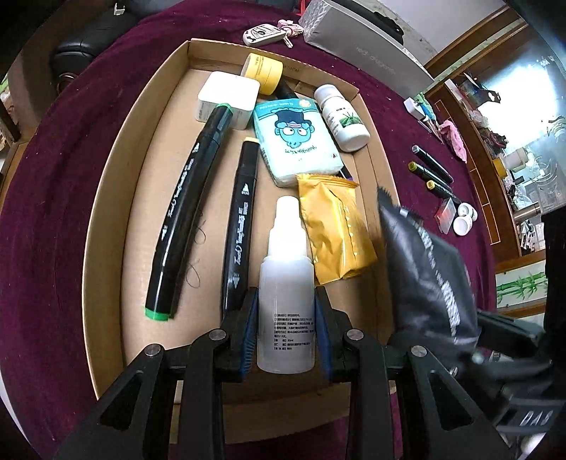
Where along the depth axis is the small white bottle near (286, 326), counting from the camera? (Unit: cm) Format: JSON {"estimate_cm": 10}
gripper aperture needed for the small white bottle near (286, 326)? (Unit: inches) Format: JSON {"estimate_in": 1}
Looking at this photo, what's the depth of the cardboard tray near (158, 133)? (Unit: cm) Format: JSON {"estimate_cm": 13}
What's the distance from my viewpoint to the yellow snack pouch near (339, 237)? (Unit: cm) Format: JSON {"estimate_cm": 13}
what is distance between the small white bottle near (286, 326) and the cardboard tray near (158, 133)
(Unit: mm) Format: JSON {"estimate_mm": 159}
